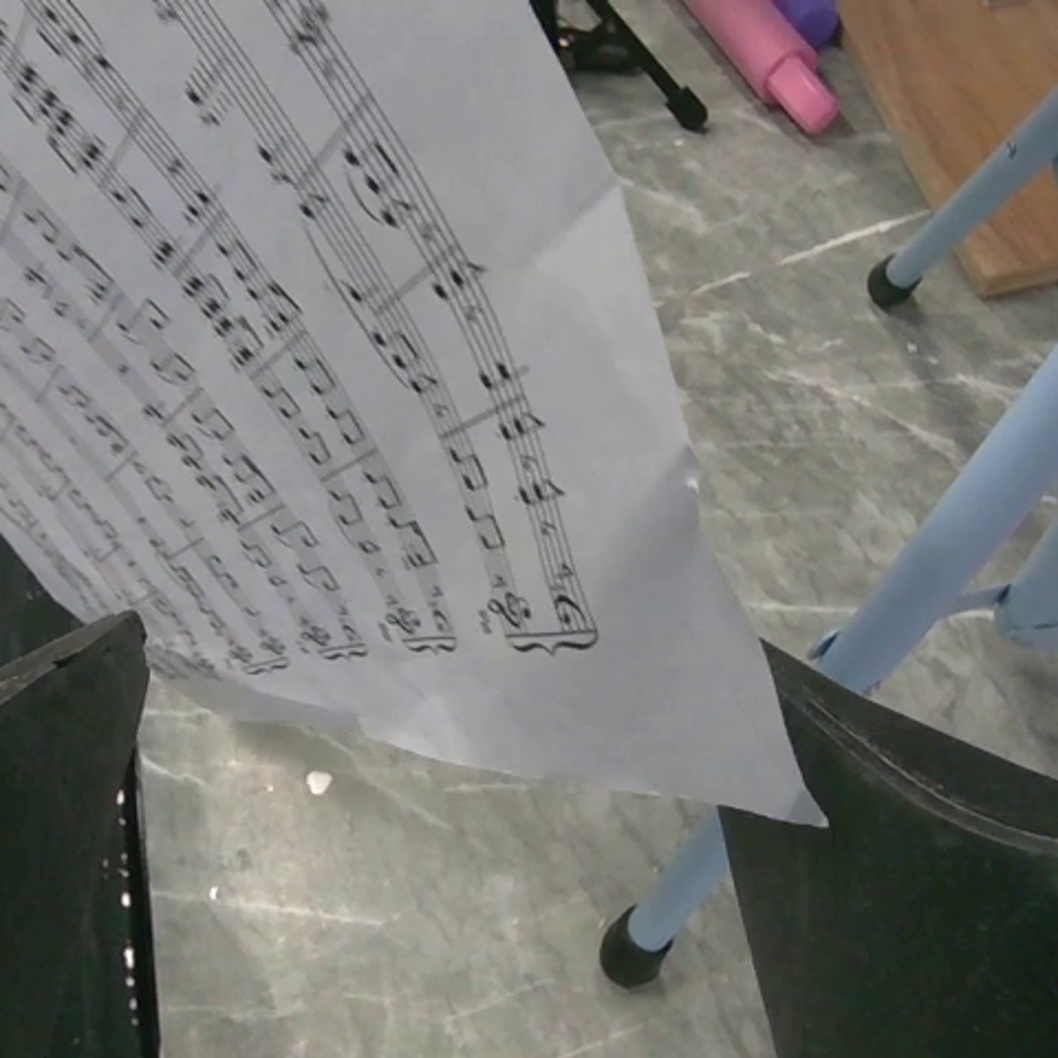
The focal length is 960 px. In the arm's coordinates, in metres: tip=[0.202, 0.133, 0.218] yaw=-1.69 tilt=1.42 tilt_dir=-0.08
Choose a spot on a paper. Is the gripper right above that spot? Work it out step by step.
Paper: pixel (65, 203)
Going straight down, the gripper lands at: (565, 893)
Gap right in the picture ~ -0.049 m
Gap up in the picture ~ 0.064 m
Picture right, in the arm's axes = (cos(yaw), sin(yaw)) = (cos(-1.69), sin(-1.69)) = (-0.119, -0.993)
Picture up, in the arm's axes = (-sin(yaw), cos(yaw)) = (0.993, -0.119)
Move = gap right * picture right + gap up * picture up = -0.049 * (-0.119, -0.993) + 0.064 * (0.993, -0.119) = (0.069, 0.041) m
New position = tip + move = (0.202, 0.133) + (0.069, 0.041) = (0.271, 0.174) m
Distance to move = sqrt(0.069**2 + 0.041**2) = 0.080 m
Lined up (within 0.02 m)? 0.080 >= 0.02, so no
